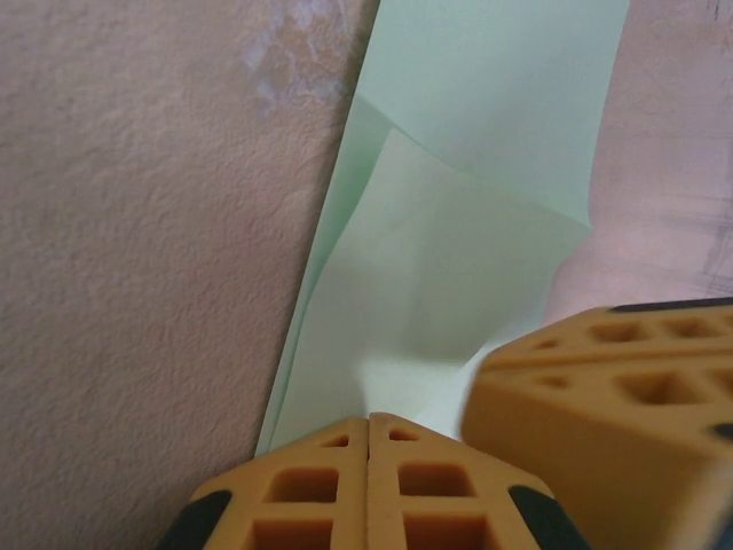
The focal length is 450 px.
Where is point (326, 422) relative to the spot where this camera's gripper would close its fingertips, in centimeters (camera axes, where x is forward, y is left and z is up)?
(-0.8, 0.8, 0.5)

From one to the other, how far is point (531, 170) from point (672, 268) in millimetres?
206

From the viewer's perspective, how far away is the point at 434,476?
0.072 metres

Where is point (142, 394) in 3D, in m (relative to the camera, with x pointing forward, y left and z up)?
(0.060, 0.030, -0.017)

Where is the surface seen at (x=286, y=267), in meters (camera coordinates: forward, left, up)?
(0.072, 0.012, 0.001)

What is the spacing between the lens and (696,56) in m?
0.201

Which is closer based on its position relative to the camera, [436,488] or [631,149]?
[436,488]

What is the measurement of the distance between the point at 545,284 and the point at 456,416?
48 millimetres

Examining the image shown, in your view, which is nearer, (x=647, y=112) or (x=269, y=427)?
(x=269, y=427)

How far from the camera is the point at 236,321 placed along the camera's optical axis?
6.7 cm

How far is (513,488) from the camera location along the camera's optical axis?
63mm

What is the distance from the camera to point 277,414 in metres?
0.077

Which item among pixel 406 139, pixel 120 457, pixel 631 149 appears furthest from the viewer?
pixel 631 149

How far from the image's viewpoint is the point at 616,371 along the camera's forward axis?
0.072 meters

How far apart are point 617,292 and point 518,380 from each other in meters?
0.151

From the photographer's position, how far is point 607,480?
6.1cm

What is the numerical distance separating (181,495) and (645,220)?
215 mm

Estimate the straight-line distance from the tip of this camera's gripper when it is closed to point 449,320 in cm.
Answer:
3.1

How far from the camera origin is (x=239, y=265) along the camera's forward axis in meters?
0.066

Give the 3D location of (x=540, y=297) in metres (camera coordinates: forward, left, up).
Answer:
(0.132, -0.053, -0.007)

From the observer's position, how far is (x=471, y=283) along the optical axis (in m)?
0.104

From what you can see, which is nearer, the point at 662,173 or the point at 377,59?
the point at 377,59

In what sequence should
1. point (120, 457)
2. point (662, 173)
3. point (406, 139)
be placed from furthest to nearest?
point (662, 173) → point (406, 139) → point (120, 457)

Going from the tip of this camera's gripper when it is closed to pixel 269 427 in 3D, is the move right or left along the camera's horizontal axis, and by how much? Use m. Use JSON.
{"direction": "left", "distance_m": 0.017}

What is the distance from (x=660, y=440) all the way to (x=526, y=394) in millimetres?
19

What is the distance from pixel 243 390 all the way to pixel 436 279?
4.6 centimetres

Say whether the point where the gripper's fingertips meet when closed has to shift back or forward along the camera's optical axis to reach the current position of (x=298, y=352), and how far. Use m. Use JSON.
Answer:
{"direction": "back", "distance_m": 0.017}
